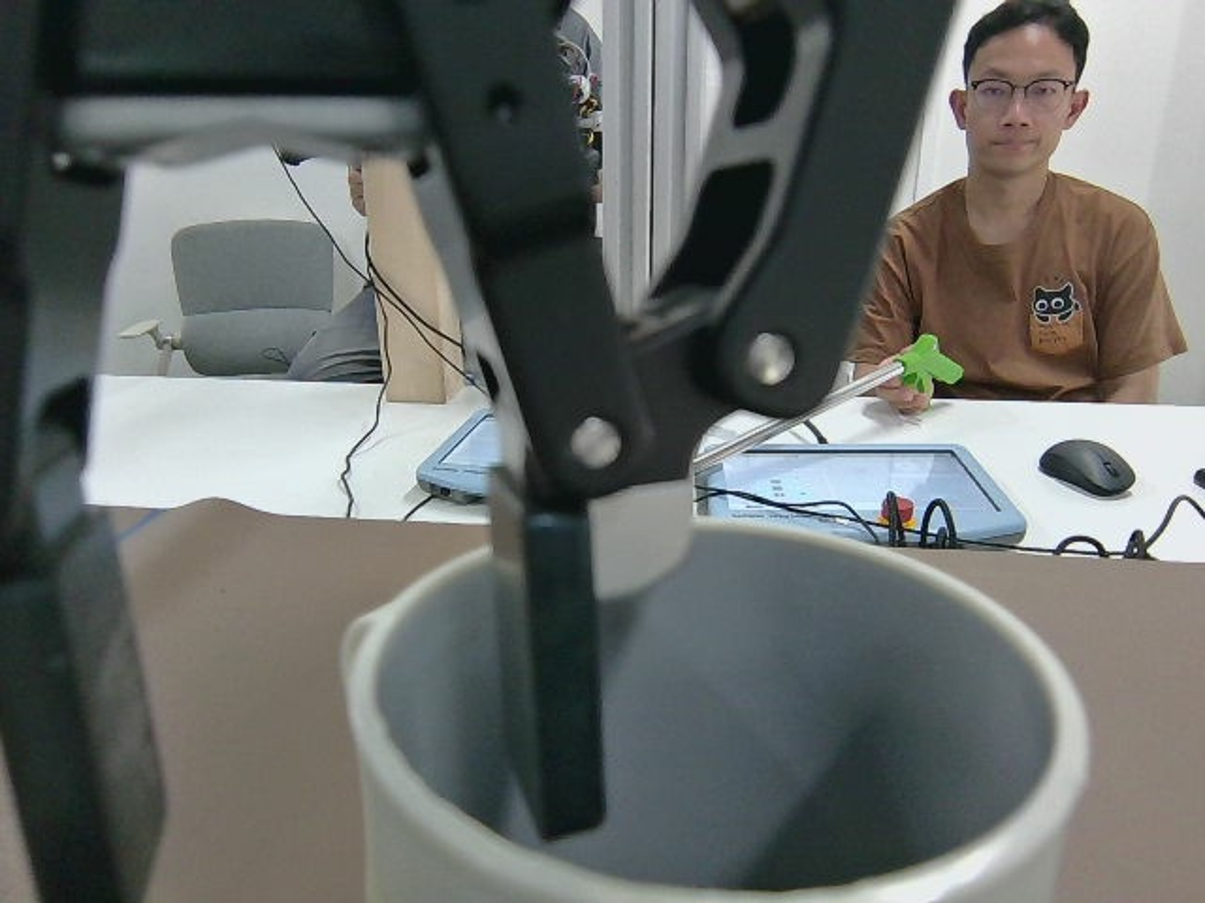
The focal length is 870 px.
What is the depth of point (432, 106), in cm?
8.2
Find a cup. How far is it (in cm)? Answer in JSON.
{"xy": [835, 728], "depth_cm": 13.9}
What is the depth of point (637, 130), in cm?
52.7
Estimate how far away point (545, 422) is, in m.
0.095
